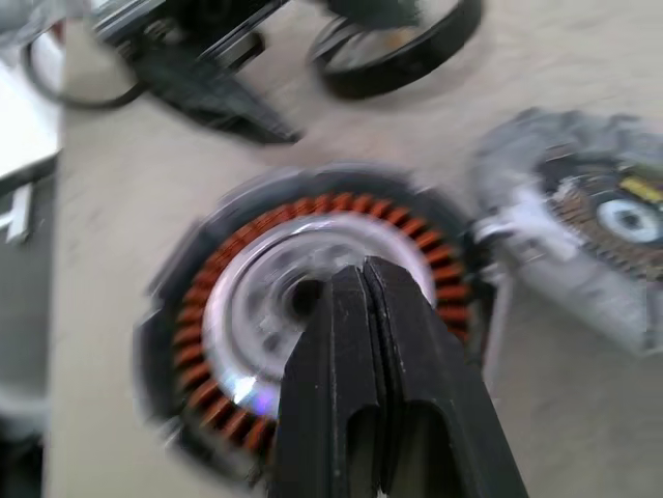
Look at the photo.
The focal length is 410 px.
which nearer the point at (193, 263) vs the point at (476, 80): point at (193, 263)
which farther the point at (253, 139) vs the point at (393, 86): point at (393, 86)
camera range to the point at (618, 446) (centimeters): 8.8
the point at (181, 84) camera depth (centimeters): 13.2
